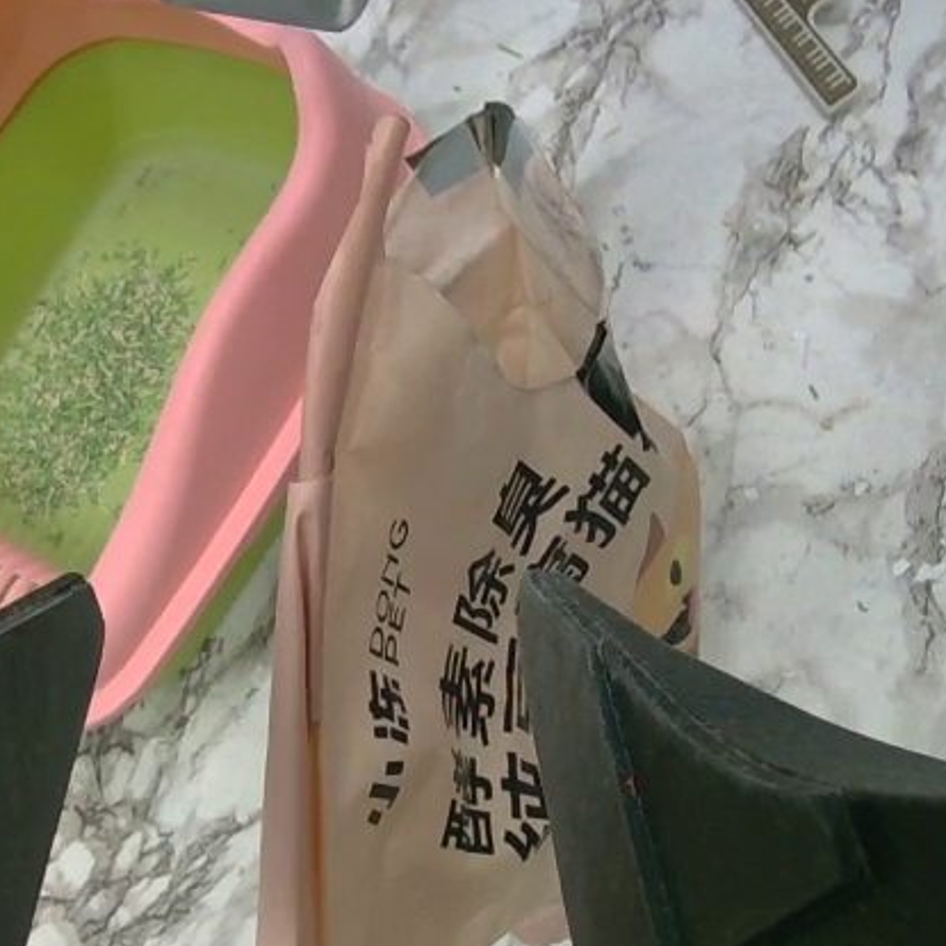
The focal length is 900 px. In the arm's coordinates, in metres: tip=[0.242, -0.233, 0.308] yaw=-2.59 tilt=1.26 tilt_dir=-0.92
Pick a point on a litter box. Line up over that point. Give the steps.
Litter box: pixel (46, 388)
Spot straight below the gripper: (381, 643)
Offset right in the picture ≈ -0.271 m
Offset up in the picture ≈ 0.215 m
Picture right, in the arm's axes = (cos(yaw), sin(yaw)) = (cos(-2.59), sin(-2.59)) = (-0.852, -0.524)
Picture up, in the arm's axes = (-sin(yaw), cos(yaw)) = (0.524, -0.852)
Move = offset right × picture right + offset up × picture up = -0.271 × (-0.852, -0.524) + 0.215 × (0.524, -0.852) = (0.344, -0.041) m
Target = tip + move = (0.242, -0.233) + (0.344, -0.041) = (0.586, -0.274) m
Distance to move = √(0.344² + (-0.041)²) = 0.346 m
Lined up before the move (within 0.02 m)? 0.346 ≥ 0.02, so no
